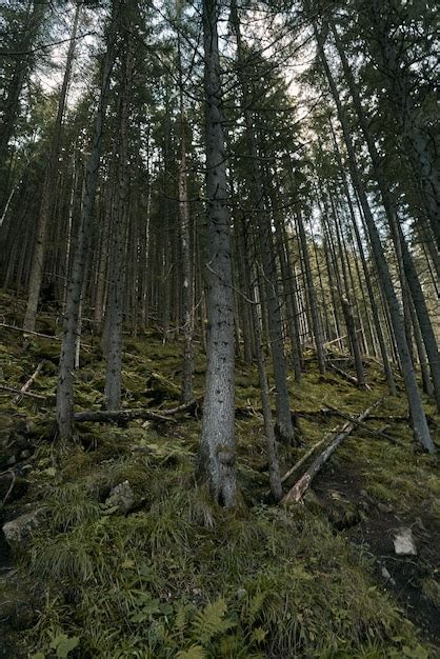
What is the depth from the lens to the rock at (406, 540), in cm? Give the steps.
Edge pixels: (404, 528), (404, 555)
Physical span parallel to the image plane: about 35.5 cm
Span in the image = 555 - 528 = 27 px
Focal length: about 340 px
Depth = focal length * physical span / span in the image = 340 * 35.5 / 27 = 447.0 cm
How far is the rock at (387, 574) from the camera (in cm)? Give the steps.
Edge pixels: (381, 565), (394, 585)
Physical span parallel to the image plane: about 27.6 cm
Span in the image = sqrt((394 - 381)^2 + (585 - 565)^2) = 24 px
Depth = focal length * physical span / span in the image = 340 * 27.6 / 24 = 391.0 cm
